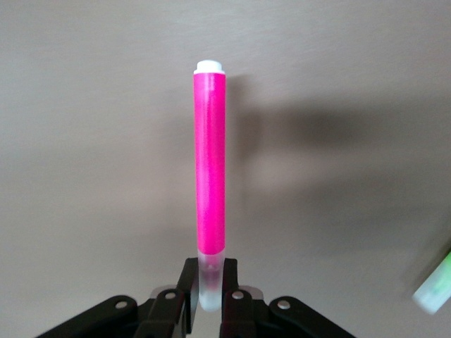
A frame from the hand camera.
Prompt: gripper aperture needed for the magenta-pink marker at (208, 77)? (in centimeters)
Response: 1.4 cm

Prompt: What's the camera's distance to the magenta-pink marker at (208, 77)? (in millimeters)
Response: 117 mm

